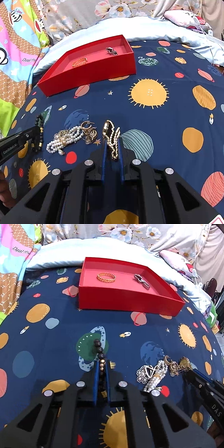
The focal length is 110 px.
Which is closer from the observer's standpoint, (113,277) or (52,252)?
(113,277)

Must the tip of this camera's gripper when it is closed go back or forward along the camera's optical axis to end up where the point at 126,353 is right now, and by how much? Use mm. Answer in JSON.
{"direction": "forward", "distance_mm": 27}

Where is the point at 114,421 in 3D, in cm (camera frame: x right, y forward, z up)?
(0.7, 9.7, -10.3)

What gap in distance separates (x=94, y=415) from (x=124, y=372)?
69 millimetres

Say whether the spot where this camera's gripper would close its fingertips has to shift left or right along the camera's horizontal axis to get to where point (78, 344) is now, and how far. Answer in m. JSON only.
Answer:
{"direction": "left", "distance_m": 0.036}

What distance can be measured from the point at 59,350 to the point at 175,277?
1.989 ft

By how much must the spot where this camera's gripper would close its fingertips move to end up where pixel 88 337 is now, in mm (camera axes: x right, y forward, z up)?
(-23, 29, 32)

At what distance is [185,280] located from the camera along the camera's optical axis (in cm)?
55.7

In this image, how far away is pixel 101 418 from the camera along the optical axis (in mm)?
97

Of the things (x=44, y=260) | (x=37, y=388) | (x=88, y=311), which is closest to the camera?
(x=37, y=388)

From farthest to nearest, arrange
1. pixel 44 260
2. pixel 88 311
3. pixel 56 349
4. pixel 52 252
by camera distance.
pixel 52 252 > pixel 44 260 > pixel 88 311 > pixel 56 349

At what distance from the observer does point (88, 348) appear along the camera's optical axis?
148 millimetres

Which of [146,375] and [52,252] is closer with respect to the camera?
[146,375]

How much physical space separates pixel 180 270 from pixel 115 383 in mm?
1152

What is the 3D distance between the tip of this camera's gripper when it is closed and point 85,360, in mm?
23

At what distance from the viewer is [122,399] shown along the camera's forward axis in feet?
0.202

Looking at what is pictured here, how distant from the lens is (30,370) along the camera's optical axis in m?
0.107

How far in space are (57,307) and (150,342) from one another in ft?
0.611

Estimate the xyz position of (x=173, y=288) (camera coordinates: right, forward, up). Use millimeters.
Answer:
(289, 392, 214)

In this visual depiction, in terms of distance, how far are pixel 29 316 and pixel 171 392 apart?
286 mm

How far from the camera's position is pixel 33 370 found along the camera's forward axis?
10.8 cm

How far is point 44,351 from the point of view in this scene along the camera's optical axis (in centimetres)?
12.8

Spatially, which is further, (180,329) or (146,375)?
(180,329)

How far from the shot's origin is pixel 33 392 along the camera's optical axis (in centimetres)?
9.2

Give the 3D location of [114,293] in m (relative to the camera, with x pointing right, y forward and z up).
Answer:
(0.006, 0.170, 0.072)

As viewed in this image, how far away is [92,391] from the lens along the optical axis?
0.066m

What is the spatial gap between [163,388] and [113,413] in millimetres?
83
